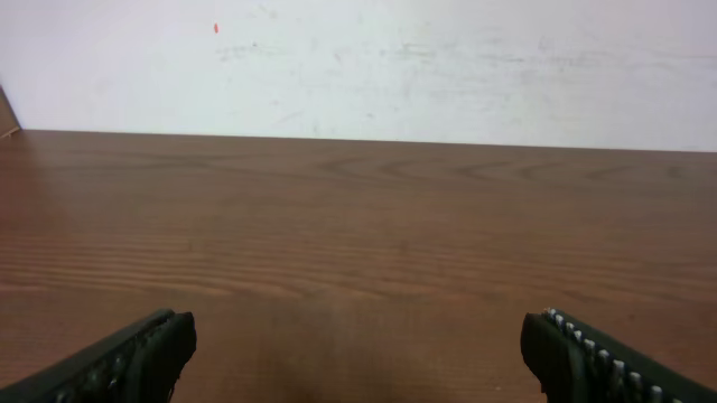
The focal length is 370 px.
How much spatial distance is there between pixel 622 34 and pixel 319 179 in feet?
1.620

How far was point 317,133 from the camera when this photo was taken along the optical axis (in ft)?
1.980

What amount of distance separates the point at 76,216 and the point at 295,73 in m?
0.339

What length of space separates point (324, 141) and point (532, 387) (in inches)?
17.94

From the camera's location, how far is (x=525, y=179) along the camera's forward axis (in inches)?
20.57

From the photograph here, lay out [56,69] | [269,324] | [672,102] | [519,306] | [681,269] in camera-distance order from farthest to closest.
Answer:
[672,102] > [56,69] > [681,269] > [519,306] > [269,324]

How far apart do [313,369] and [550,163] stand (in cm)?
48.8

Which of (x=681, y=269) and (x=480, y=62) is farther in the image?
(x=480, y=62)

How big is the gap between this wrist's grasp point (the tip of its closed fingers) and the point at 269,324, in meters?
0.221

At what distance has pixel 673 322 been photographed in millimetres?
311

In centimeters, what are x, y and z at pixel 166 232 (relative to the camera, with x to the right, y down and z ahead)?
(-20.8, 3.2, 38.7)

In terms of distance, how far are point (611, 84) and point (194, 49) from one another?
2.111 ft

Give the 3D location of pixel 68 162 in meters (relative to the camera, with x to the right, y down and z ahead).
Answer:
(-0.413, -0.056, 0.508)

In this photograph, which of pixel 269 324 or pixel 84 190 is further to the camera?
pixel 84 190

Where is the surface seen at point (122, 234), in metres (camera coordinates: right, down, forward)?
(-0.251, 0.034, 0.380)

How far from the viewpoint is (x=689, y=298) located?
0.338m

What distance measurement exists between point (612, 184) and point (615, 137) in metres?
0.146

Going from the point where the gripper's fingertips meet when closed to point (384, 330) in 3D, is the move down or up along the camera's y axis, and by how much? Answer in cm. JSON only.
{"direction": "down", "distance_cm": 7.0}

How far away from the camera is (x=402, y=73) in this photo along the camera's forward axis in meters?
0.555

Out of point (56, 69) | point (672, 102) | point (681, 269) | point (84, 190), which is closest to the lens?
point (681, 269)

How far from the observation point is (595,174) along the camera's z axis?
54.6 cm

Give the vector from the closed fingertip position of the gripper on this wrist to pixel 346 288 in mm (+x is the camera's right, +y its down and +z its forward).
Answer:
(-12, 44, 235)

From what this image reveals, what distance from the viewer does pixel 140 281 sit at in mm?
326

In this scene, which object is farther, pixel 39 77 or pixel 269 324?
pixel 39 77

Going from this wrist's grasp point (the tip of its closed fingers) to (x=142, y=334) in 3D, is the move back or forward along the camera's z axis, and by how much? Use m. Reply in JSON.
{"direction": "back", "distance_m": 0.020}

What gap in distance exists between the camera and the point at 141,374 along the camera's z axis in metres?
0.072

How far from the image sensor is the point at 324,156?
21.98 inches
